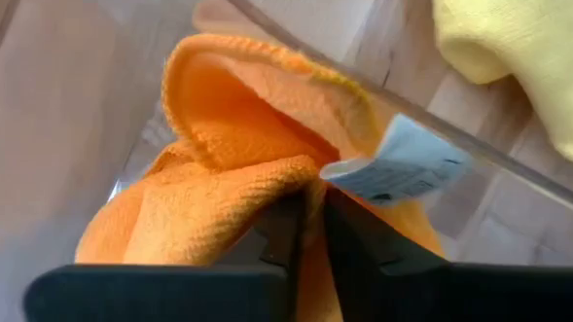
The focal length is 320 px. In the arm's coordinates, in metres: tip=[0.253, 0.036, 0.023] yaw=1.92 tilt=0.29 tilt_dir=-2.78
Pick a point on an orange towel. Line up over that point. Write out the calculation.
Orange towel: pixel (283, 178)
Spot straight below the gripper: (309, 186)
Offset right in the picture ≈ -0.011 m
Offset up in the picture ≈ 0.013 m
Picture right, in the arm's axes = (cos(yaw), sin(yaw)) = (cos(1.92), sin(1.92)) = (-0.342, 0.940)
Picture up, in the arm's axes = (-sin(yaw), cos(yaw)) = (-0.940, -0.342)
Move = offset right × picture right + offset up × picture up = -0.011 × (-0.342, 0.940) + 0.013 × (-0.940, -0.342) = (-0.008, -0.015) m
Target = tip + move = (0.253, 0.036) + (-0.008, -0.015) = (0.245, 0.021) m
Length of the move = √((-0.008)² + (-0.015)²) = 0.017 m
Lined up already (within 0.02 m)? 0.017 < 0.02, so yes
